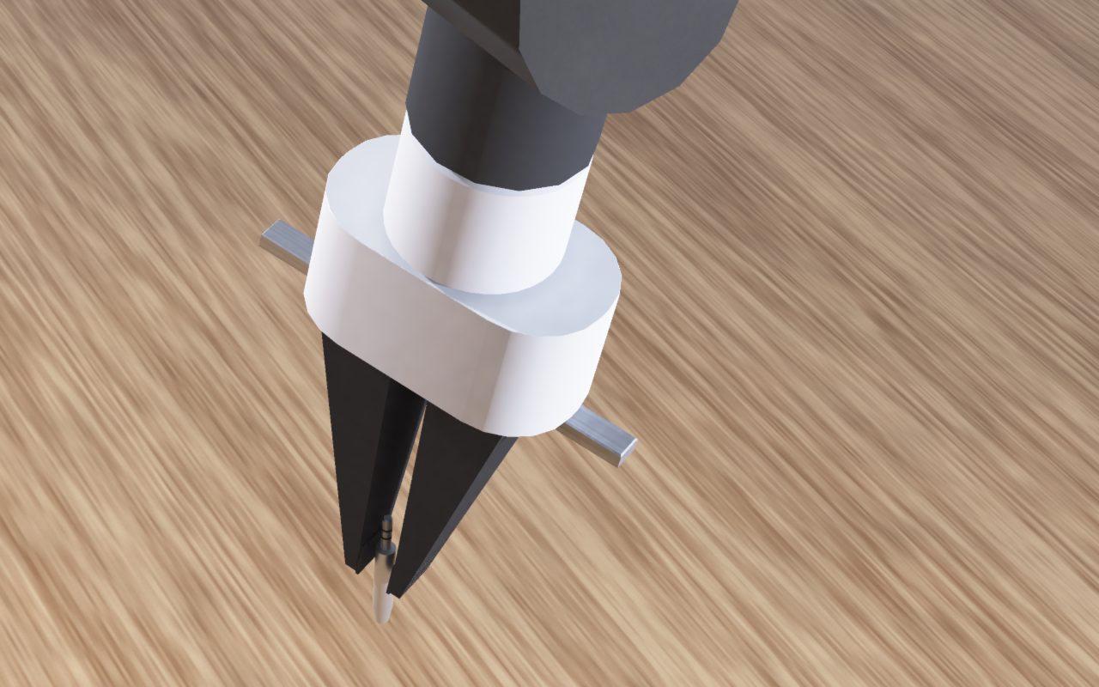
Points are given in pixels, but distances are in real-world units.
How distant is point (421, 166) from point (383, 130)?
3.235ft

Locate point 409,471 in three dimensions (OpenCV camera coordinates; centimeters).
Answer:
(-6.7, 6.1, 147.8)

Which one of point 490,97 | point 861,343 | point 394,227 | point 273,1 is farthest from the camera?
point 273,1

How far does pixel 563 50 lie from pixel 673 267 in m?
0.973

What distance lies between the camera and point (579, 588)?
4.648ft

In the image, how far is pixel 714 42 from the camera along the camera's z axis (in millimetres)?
819

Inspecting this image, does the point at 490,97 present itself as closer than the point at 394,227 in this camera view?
Yes

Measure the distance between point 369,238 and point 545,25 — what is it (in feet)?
0.432

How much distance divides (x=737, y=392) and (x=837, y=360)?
0.088 metres

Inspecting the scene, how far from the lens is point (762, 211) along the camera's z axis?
1.864 m

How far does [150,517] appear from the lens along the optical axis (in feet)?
4.550

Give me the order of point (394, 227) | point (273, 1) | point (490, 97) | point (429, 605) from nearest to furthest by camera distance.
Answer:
point (490, 97), point (394, 227), point (429, 605), point (273, 1)

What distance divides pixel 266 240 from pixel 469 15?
0.169 m

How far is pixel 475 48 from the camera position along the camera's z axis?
2.697 feet

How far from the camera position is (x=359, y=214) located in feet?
2.952

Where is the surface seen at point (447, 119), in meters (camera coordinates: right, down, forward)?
(-0.028, -0.061, 0.843)

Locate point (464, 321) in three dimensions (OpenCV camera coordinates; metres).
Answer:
(-0.024, -0.006, 0.887)

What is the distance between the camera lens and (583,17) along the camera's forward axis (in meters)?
0.789

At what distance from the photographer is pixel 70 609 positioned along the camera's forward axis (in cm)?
130.6

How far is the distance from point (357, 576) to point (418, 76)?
560 mm

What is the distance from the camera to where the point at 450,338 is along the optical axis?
0.895 meters

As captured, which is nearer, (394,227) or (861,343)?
(394,227)

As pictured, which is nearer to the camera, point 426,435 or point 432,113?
point 432,113
